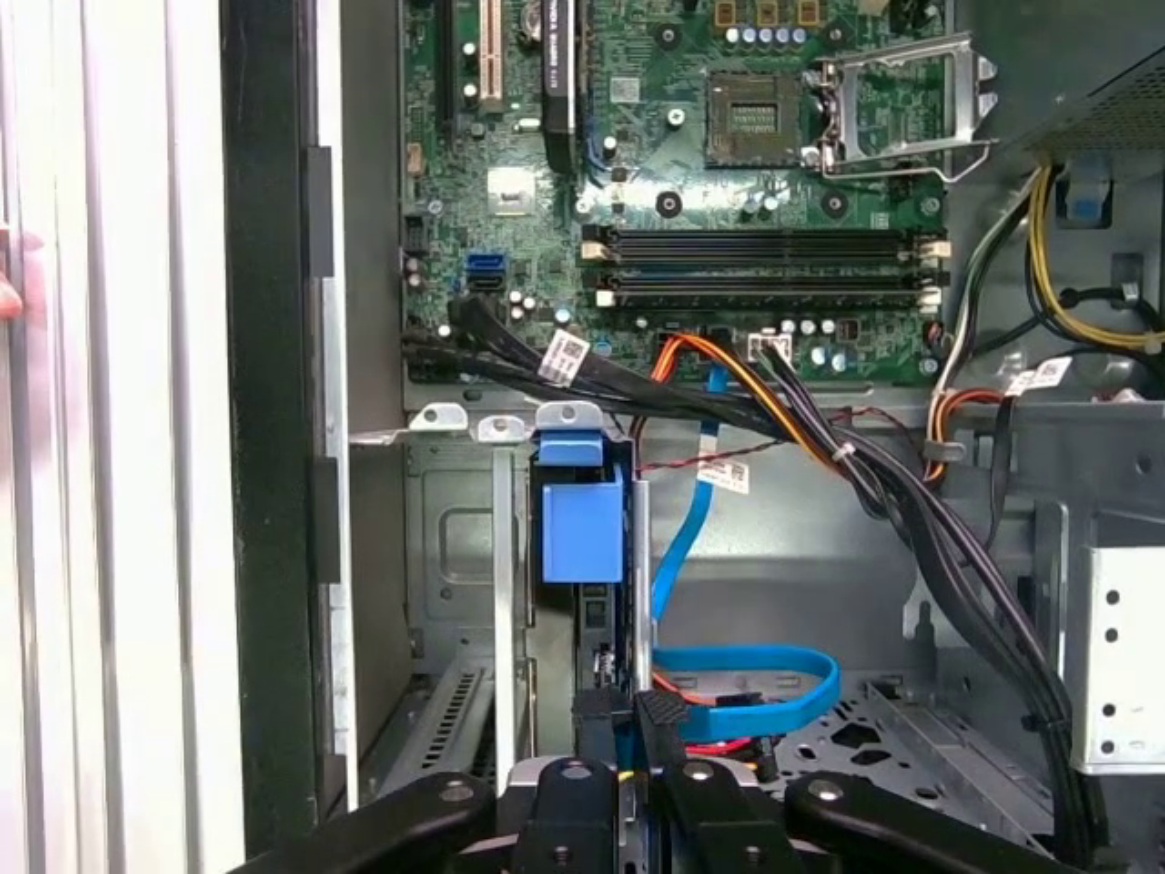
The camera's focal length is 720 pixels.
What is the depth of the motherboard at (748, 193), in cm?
32.9
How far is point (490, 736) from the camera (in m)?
0.278
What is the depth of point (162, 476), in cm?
35.6
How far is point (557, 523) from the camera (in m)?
0.192
